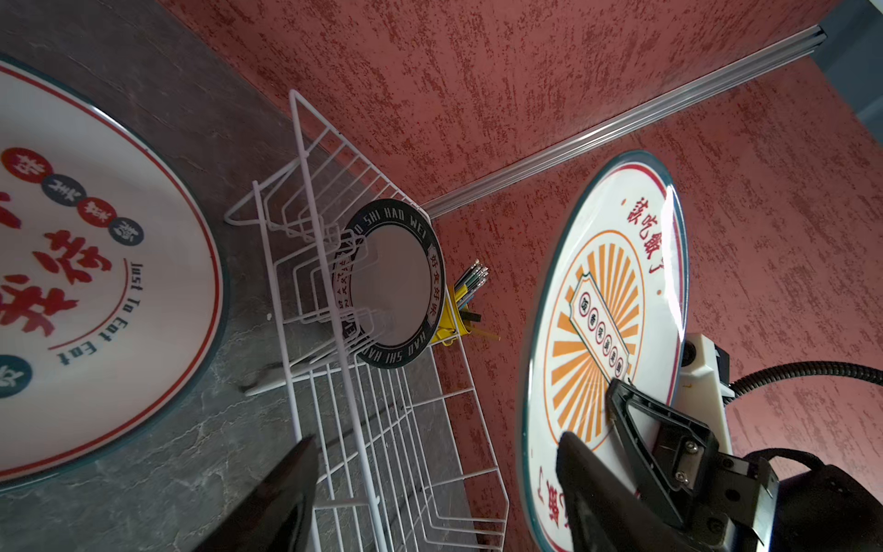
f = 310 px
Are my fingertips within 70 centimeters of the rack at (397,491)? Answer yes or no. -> yes
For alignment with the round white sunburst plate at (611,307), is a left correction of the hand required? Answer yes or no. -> no
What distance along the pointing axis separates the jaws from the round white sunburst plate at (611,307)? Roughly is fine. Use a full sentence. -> The fingertips would draw even with the round white sunburst plate at (611,307) after a forward move of 4 inches.
